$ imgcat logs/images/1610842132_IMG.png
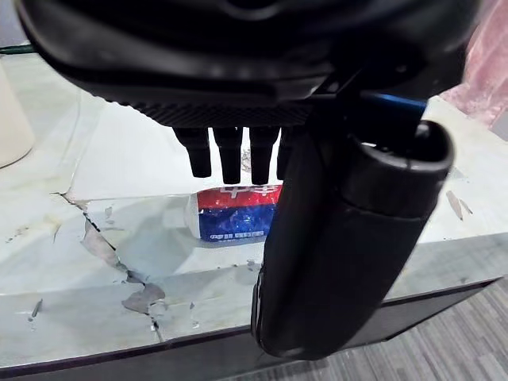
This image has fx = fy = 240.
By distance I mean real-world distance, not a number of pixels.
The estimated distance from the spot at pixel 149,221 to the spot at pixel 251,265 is 88 millimeters.
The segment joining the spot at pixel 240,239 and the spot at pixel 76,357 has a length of 216 millimeters.
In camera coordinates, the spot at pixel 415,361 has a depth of 849 millimeters.
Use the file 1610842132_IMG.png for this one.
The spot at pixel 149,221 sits 192 millimeters from the camera.
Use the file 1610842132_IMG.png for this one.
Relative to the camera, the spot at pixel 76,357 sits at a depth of 239 millimeters.
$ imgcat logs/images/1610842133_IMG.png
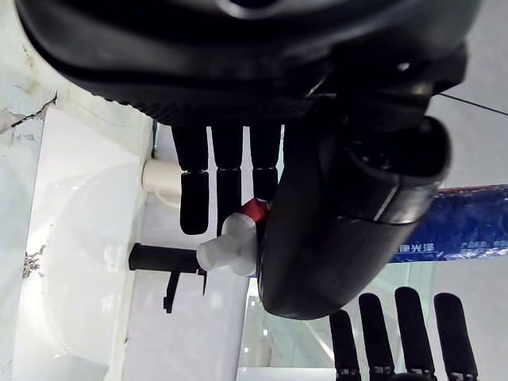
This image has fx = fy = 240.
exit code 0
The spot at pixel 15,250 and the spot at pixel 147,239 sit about 437 millimeters from each other.
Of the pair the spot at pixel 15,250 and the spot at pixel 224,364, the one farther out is the spot at pixel 224,364.
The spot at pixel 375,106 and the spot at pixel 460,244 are 86 millimeters apart.
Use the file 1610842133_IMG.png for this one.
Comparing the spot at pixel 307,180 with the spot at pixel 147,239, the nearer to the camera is the spot at pixel 307,180.
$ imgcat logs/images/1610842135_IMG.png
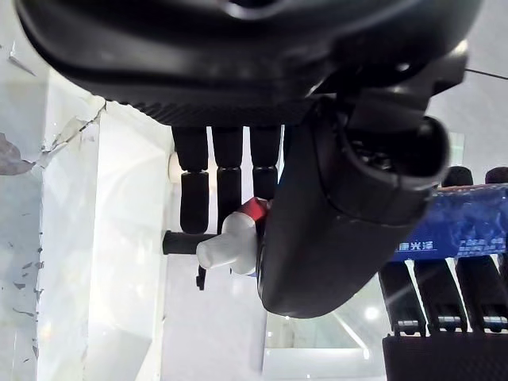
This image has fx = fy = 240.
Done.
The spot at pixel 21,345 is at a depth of 175 millimeters.
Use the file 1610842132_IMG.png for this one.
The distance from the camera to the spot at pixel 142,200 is 206 millimeters.
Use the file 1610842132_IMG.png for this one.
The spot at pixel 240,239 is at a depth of 190 millimeters.
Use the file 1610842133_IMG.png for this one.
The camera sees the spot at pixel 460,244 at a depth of 99 millimeters.
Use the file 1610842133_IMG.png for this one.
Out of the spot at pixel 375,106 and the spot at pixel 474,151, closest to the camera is the spot at pixel 375,106.
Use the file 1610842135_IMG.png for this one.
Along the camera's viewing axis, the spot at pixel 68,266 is 194 millimeters out.
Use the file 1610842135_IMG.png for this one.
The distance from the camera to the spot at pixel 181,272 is 665 millimeters.
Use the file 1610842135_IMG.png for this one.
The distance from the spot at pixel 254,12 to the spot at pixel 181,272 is 705 millimeters.
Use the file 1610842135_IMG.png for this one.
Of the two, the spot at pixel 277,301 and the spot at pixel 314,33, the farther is the spot at pixel 277,301.
